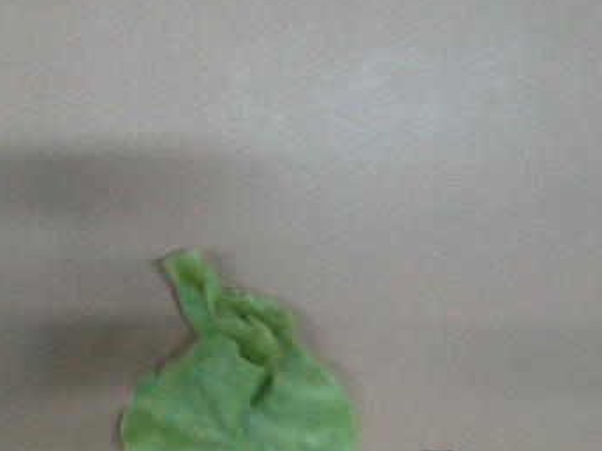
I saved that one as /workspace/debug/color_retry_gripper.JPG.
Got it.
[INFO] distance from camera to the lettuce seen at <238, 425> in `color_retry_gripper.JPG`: 318 millimeters
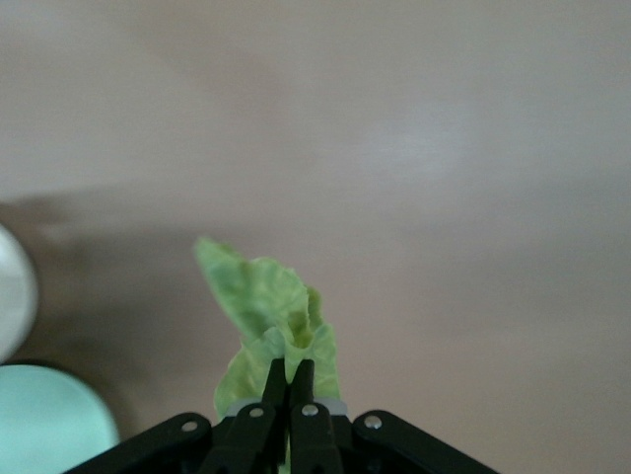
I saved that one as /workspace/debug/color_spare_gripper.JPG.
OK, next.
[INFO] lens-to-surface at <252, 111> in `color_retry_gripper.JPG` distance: 309 millimeters
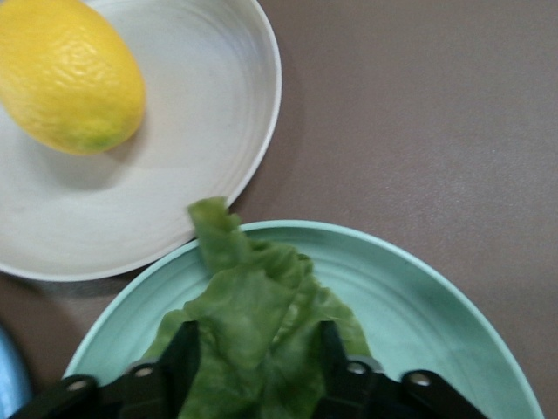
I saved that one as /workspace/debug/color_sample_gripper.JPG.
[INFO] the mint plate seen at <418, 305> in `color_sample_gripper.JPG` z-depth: 153 millimeters
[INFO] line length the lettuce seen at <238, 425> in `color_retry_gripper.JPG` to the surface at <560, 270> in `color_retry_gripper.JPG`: 172 millimeters
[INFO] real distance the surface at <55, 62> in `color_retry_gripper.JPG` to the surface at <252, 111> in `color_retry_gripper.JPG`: 90 millimeters
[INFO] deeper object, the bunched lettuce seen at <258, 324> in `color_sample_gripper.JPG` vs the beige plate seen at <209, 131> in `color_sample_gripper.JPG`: The beige plate
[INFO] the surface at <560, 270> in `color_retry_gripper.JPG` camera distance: 335 millimeters
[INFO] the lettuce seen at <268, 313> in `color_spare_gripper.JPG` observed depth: 156 millimeters
